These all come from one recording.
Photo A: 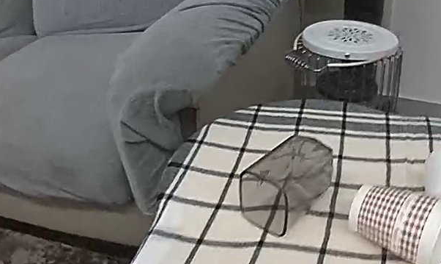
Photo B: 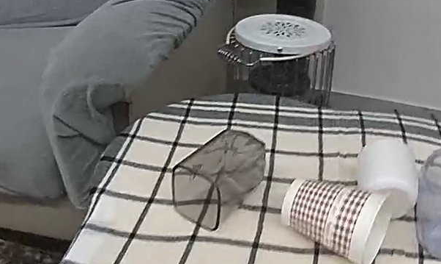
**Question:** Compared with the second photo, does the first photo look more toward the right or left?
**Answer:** left

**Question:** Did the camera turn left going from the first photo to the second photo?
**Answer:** no

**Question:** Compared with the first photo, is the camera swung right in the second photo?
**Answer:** yes

